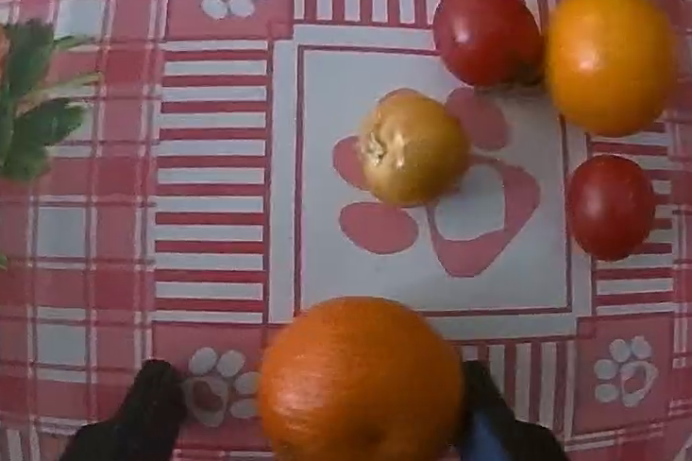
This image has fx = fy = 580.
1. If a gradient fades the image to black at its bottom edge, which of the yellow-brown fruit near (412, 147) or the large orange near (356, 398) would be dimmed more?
The large orange.
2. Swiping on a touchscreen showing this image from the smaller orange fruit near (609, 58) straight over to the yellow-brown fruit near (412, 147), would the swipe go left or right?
Left.
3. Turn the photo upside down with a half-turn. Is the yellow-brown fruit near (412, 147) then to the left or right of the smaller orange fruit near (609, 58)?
Right.
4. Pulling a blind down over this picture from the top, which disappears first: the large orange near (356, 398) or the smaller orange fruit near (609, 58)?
The smaller orange fruit.
